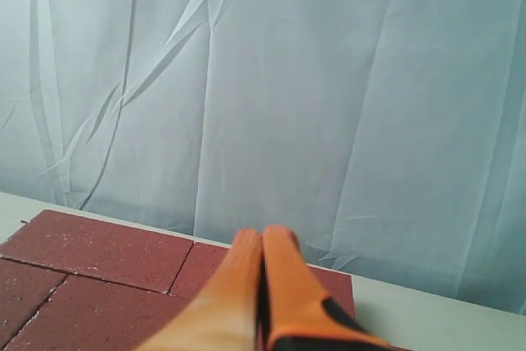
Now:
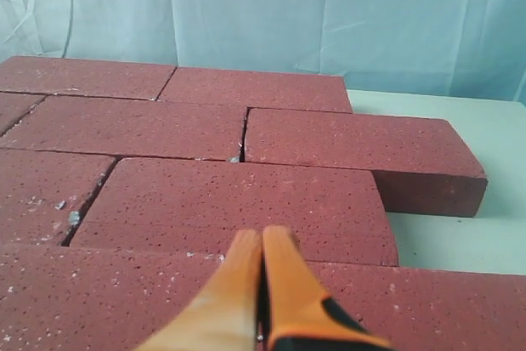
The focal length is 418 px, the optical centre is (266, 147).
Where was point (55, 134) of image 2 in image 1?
[67, 338]
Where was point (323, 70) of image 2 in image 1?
[334, 250]
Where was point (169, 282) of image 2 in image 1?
out of view
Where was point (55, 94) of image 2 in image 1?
[75, 274]
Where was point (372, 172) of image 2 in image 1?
out of view
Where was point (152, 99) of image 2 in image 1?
[165, 292]
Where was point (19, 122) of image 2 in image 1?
[36, 314]
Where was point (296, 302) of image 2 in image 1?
on the gripper
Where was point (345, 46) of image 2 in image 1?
[357, 233]
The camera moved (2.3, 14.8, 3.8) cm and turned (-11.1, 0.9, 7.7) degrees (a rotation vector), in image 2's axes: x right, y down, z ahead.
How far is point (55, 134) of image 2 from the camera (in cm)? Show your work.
Match in image 1: (67, 338)
Lens distortion: small
Corrected for the turn = (67, 338) rotated by (11.1, -0.9, -7.7) degrees = (94, 271)
Shift in y = 271 - 134 = 137 px
Pixels from centre = 271 - 147 = 124 px
Depth = (focal length × move down - pixels from centre × move ahead) / shift = (418 × 14.8 - 124 × 3.8) / 137 = (6186.4 - 471.2) / 137 = 5715.2 / 137 = 41.7 cm
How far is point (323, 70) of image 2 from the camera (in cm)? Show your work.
Match in image 1: (334, 250)
Lens distortion: small
Corrected for the turn = (334, 250) rotated by (11.1, -0.9, -7.7) degrees = (333, 158)
Shift in y = 158 - 70 = 88 px
Pixels from centre = 158 - 147 = 11 px
Depth = (focal length × move down - pixels from centre × move ahead) / shift = (418 × 14.8 - 11 × 3.8) / 88 = (6186.4 - 41.8) / 88 = 6144.6 / 88 = 69.8 cm
